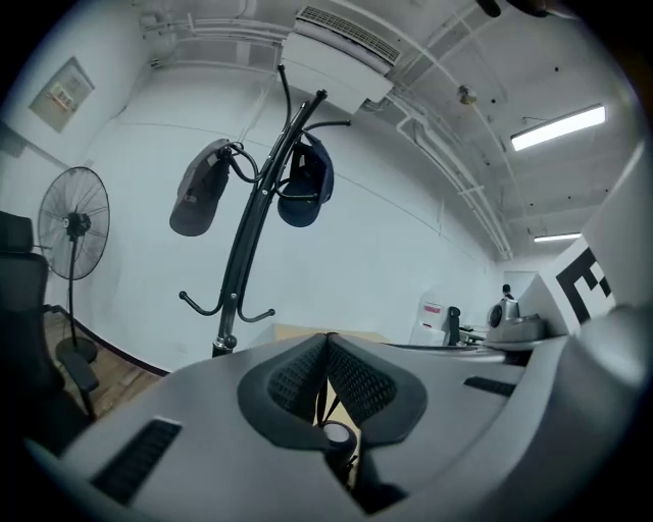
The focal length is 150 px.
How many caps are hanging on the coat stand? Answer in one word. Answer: Two
What's the z-distance of the rack @ (252, 232) from the camera in centimetres? Answer: about 35 centimetres
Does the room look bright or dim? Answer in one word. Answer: Bright
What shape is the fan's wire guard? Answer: Round, like a disc
